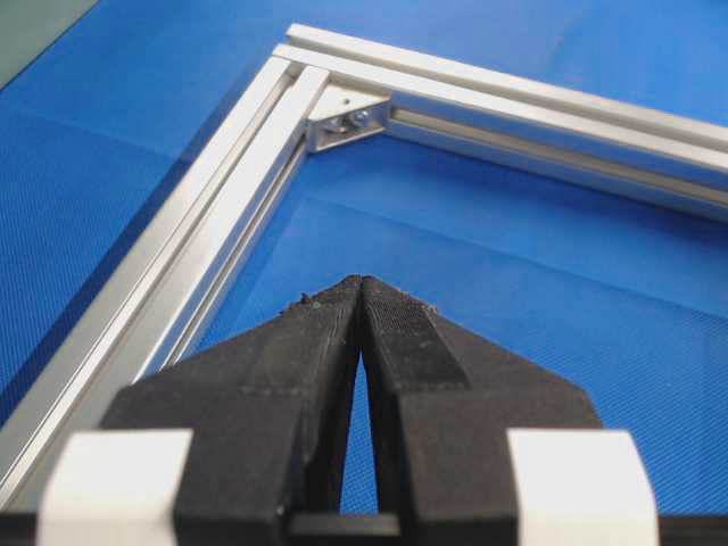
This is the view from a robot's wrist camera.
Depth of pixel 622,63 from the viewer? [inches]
about 17.8 inches
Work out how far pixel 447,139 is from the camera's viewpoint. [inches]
about 14.8 inches
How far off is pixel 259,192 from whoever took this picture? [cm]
about 32.6 centimeters
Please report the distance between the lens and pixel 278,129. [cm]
about 35.0 centimeters
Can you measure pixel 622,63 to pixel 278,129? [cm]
about 23.7 centimeters
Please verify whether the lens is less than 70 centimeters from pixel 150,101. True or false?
true
